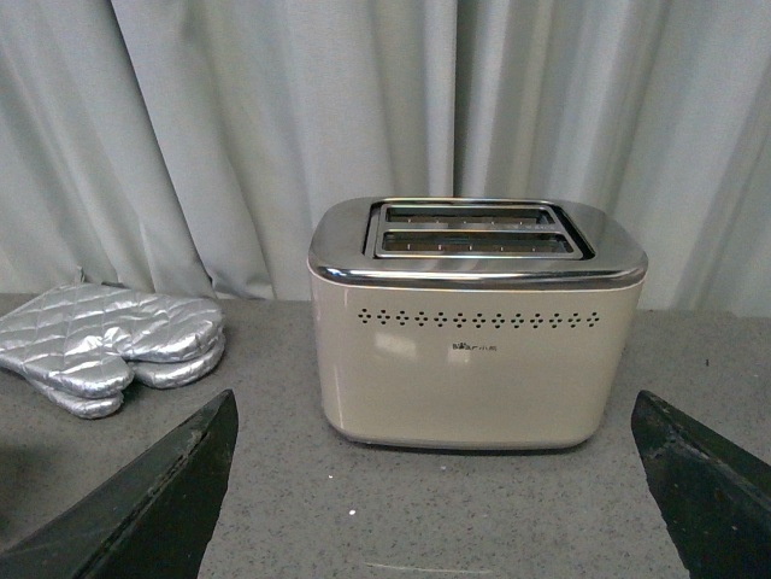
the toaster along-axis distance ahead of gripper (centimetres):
20.7
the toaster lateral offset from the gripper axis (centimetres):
5.2 to the right
